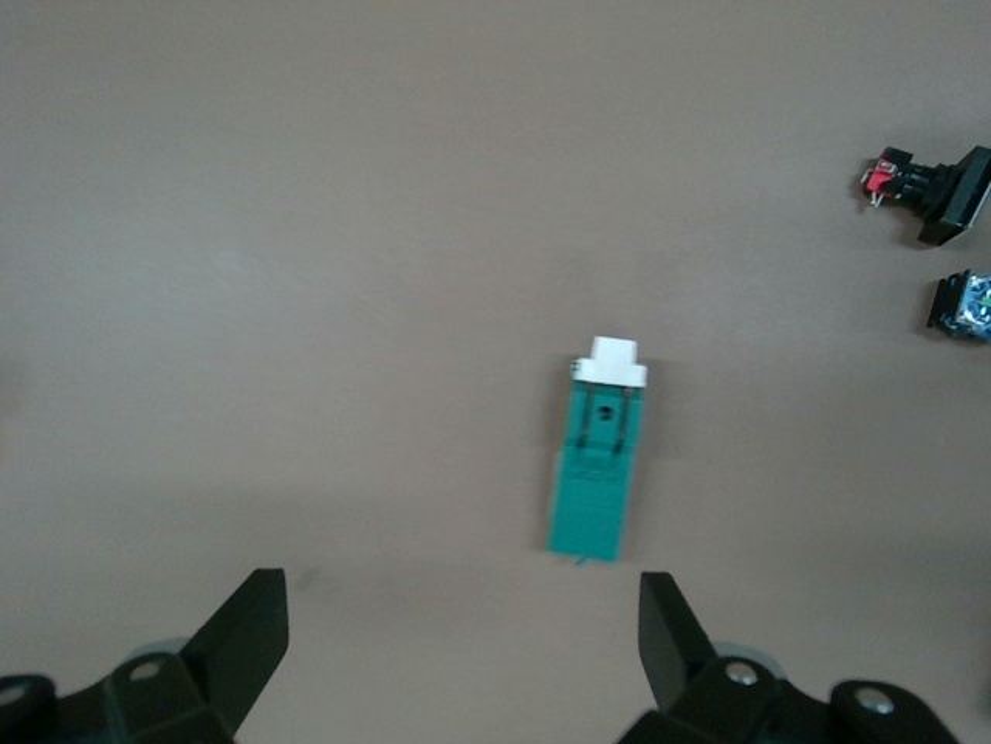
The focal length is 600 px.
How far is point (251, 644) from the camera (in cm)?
13.1
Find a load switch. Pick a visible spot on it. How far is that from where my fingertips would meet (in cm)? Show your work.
Where the fingertips would meet: at (462, 605), depth ≈ 16.4 cm
Load switch: at (600, 467), depth ≈ 35.9 cm
Ahead = object depth − fingertip depth = 35.9 − 16.4 = 19.5 cm
Right of the fingertips ≈ 7.0 cm
Down from the fingertips ≈ -0.9 cm
Straight-line distance = √(ahead² + right² + down²) = √(19.5² + 7.0² + (-0.9)²) = 20.7 cm
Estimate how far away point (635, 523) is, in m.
0.39
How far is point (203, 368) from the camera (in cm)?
41.6
